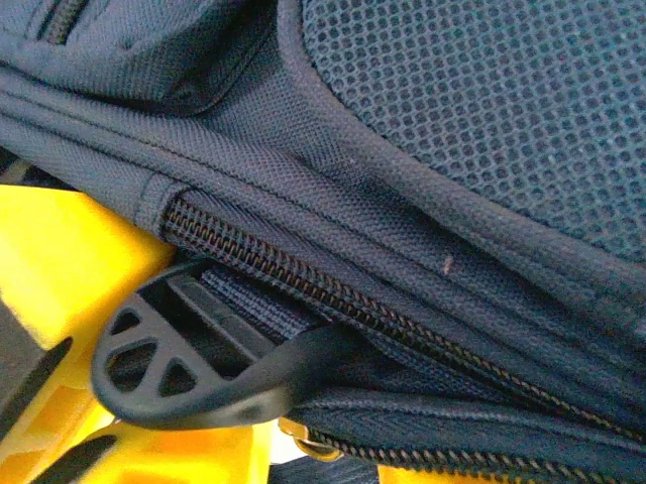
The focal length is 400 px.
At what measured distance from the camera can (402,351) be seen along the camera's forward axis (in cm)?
6.9

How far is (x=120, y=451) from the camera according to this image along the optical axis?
0.060m

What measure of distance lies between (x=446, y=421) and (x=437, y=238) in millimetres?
31

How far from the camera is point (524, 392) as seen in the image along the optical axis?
0.067 m

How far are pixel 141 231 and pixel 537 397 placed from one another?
0.081m

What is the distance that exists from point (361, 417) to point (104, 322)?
1.81 inches

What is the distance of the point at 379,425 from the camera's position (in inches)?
2.52

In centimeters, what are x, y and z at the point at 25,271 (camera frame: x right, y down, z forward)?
(-4.6, 0.4, 6.1)

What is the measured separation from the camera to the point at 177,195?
3.06 inches

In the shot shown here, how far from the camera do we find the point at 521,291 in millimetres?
68

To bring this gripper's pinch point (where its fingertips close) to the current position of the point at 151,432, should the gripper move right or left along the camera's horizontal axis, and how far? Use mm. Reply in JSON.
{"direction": "left", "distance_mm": 29}

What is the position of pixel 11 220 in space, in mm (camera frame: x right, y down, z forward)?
(-51, -4, 64)

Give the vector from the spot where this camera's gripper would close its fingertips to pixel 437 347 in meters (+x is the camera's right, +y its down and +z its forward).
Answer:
(0.019, -0.018, -0.024)

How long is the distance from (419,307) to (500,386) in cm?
1.9

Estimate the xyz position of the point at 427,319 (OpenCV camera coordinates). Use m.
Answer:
(0.018, 0.013, 0.069)

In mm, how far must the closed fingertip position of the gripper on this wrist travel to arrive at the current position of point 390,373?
28

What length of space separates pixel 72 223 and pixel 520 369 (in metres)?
0.084

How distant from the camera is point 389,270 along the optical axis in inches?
2.72

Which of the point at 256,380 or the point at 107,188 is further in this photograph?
the point at 107,188

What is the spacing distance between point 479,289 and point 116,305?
6.3cm

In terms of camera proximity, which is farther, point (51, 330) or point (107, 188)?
point (107, 188)

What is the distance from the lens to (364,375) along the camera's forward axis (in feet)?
0.234

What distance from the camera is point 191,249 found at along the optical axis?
7.8 centimetres
